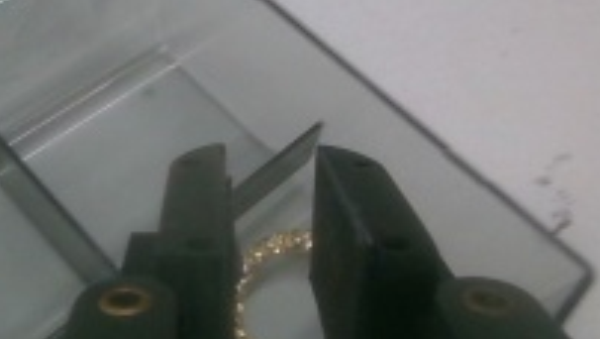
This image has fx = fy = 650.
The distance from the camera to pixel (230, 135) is 7 inches.
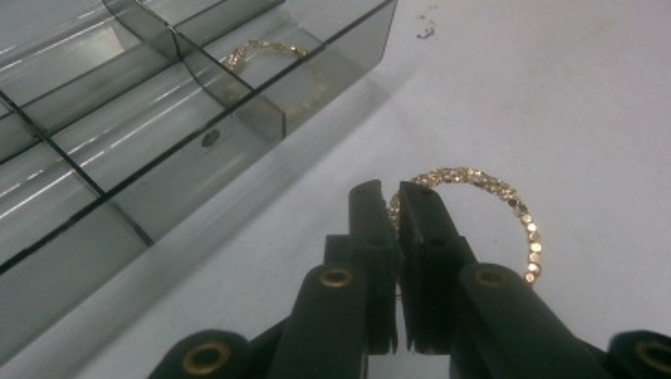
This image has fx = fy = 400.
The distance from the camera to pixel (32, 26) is 7 inches.
